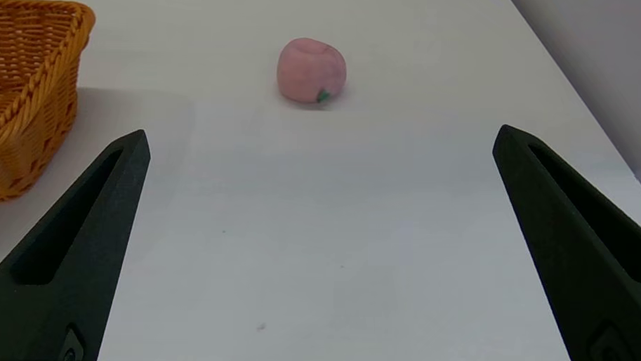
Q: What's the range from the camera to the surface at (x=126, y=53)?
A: about 17.4 inches
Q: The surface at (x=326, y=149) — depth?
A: about 14.2 inches
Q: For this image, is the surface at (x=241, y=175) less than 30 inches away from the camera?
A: yes
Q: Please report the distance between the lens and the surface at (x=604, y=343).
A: about 3.4 inches
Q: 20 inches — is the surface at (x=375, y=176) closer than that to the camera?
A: yes
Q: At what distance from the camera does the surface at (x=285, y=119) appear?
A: about 15.1 inches
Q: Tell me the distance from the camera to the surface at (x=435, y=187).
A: about 13.4 inches
